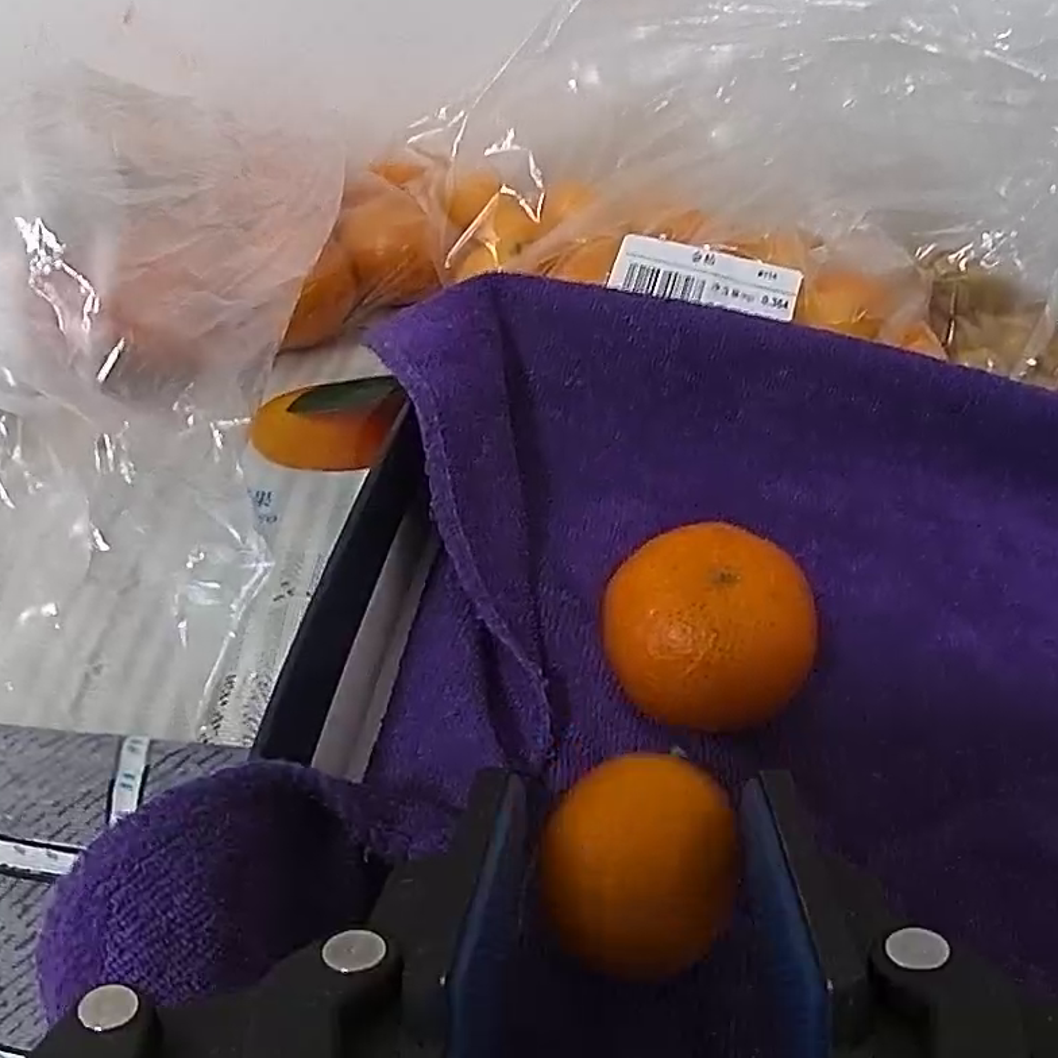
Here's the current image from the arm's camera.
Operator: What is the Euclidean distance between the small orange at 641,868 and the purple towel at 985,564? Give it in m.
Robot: 0.143 m.
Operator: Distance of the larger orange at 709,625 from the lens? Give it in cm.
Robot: 14.6 cm.
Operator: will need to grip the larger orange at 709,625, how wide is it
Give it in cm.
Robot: 4.1 cm.
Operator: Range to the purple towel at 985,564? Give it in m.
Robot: 0.209 m.
